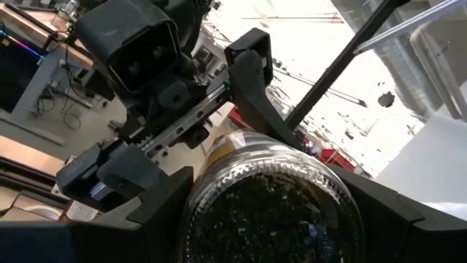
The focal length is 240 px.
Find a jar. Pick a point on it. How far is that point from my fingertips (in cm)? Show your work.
Where the fingertips would meet: pixel (256, 174), depth ~ 11.0 cm
Jar: pixel (271, 210), depth ~ 7.5 cm
Ahead = object depth - fingertip depth = 7.5 - 11.0 = -3.5 cm
Right of the fingertips ~ 0.2 cm
Down from the fingertips ~ 0.6 cm
Total distance = sqrt(ahead**2 + right**2 + down**2) = sqrt((-3.5)**2 + 0.2**2 + 0.6**2) = 3.6 cm
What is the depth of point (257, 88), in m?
0.18
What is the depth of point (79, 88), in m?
2.72
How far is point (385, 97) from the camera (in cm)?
341.0
